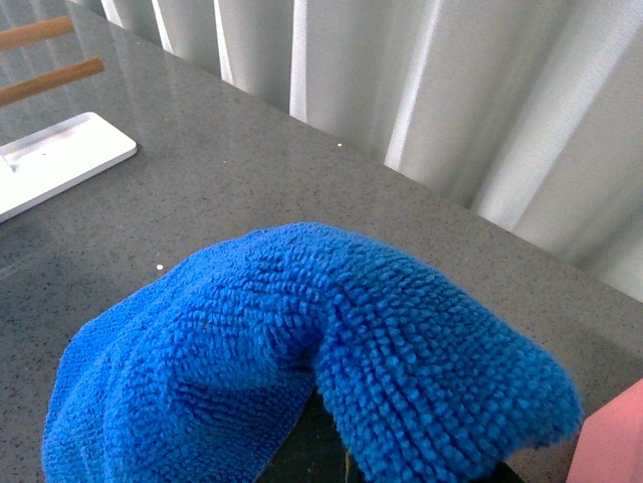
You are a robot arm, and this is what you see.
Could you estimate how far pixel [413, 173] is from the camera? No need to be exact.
52cm
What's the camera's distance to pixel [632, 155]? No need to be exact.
36cm
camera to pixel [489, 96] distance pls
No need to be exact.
43cm
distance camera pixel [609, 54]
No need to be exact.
31cm
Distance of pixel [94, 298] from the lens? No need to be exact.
37cm
